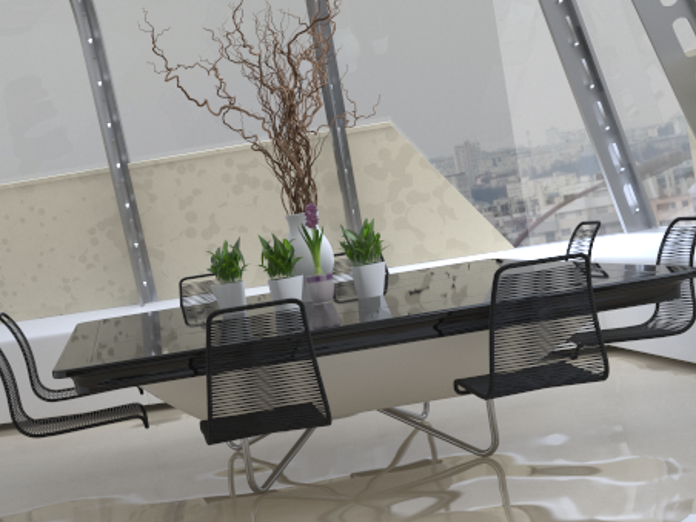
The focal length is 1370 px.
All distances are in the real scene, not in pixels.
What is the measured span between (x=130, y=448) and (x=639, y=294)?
3.56 meters

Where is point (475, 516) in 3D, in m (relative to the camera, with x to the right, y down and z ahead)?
(0.46, 0.93, 5.09)

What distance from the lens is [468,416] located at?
7334 mm

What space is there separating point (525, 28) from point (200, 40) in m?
2.16

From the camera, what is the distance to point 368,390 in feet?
18.7

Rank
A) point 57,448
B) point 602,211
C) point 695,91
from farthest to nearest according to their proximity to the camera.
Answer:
point 602,211 → point 57,448 → point 695,91

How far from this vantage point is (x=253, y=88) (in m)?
9.33

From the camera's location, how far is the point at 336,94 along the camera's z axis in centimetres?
930

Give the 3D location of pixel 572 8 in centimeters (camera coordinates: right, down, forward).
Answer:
(144, -164, 903)

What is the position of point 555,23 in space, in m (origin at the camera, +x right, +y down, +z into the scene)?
(1.31, -1.52, 8.92)

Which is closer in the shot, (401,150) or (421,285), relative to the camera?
(421,285)

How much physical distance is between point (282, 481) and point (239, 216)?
3584mm

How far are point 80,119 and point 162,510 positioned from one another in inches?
165

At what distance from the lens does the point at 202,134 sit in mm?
9437

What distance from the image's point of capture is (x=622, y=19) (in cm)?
844

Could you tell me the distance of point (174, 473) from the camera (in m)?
6.82

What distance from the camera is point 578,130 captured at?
30.7 feet

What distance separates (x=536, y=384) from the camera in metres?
4.92

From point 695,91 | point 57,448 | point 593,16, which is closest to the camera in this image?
point 695,91

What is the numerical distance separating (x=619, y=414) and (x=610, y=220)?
118 inches

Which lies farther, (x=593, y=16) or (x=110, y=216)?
(x=110, y=216)

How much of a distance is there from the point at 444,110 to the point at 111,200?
239 centimetres
